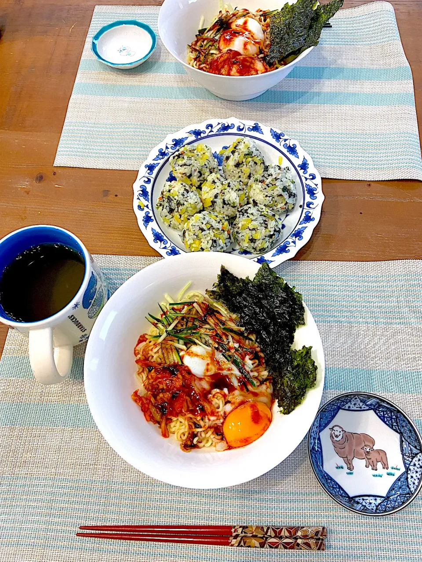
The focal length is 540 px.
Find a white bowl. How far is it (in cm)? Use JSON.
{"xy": [122, 382], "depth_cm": 48.7}
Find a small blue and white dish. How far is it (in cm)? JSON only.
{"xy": [124, 44], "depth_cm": 74.8}
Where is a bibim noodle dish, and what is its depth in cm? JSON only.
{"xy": [223, 362], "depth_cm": 49.6}
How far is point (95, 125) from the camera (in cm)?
70.2
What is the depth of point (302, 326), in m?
0.46
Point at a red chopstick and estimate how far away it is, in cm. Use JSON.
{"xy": [215, 535], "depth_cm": 48.3}
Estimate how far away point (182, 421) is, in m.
0.48
